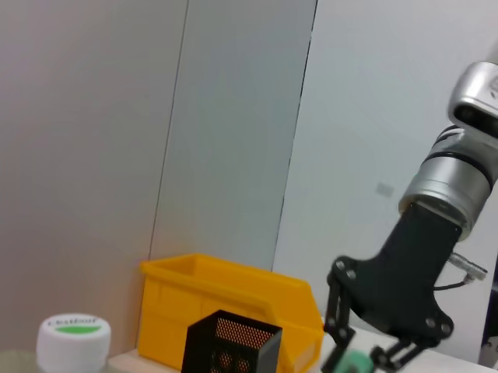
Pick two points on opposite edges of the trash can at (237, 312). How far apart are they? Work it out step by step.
True size ~ 23.7 cm
Edge pixels: (142, 310), (320, 315)
Apparent size = sqrt((320 - 142)**2 + (315 - 310)**2) = 178 px
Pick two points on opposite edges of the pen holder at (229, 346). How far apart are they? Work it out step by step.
True size ~ 9.3 cm
Edge pixels: (186, 341), (280, 341)
Apparent size = 280 - 186 = 94 px
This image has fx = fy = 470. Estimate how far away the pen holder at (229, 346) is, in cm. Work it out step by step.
Distance from the camera = focal length * true size / apparent size = 470 * 9.3 / 94 = 46.5 cm
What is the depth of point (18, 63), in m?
0.428
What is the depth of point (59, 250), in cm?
50.5
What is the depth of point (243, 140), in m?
0.812
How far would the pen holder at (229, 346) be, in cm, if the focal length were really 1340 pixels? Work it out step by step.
Distance from the camera = focal length * true size / apparent size = 1340 * 9.3 / 94 = 132.6 cm
